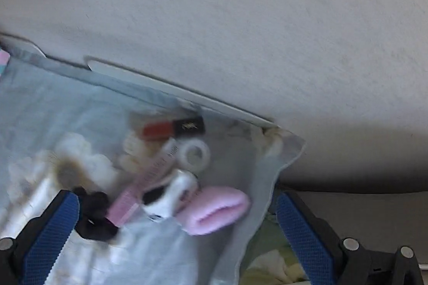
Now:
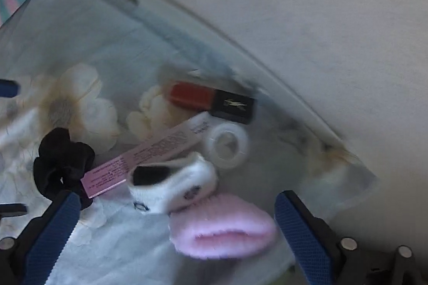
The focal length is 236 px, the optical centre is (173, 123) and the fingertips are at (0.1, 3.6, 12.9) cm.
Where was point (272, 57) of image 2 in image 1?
[203, 87]
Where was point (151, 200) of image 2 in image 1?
[159, 209]
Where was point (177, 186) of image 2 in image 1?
[173, 194]
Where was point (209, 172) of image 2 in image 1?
[190, 178]
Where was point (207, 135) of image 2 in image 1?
[179, 154]
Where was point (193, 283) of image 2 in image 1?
[211, 254]
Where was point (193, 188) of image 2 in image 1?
[184, 192]
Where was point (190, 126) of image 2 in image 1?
[165, 152]
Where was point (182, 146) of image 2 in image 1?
[165, 168]
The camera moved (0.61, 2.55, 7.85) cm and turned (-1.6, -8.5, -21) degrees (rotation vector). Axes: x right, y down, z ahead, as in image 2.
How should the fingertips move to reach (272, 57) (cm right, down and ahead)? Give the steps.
Match in image 1: (203, 87)
Lens distortion: too large to triangulate
Depth by eye: about 16.5 cm
Right of the camera: about 7.6 cm
Down from the camera: about -5.1 cm
Offset = (right, down, depth) - fingertips = (7.6, -5.1, 16.5) - (0.1, 3.6, 12.9) = (7.5, -8.7, 3.6) cm
Between the fingers? no
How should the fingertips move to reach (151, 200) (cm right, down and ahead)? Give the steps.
Match in image 1: (159, 209)
Lens distortion: too large to triangulate
Depth by eye: about 16.4 cm
Right of the camera: about -1.6 cm
Down from the camera: about 5.5 cm
Offset = (right, down, depth) - fingertips = (-1.6, 5.5, 16.4) - (0.1, 3.6, 12.9) = (-1.7, 1.9, 3.5) cm
Between the fingers? no
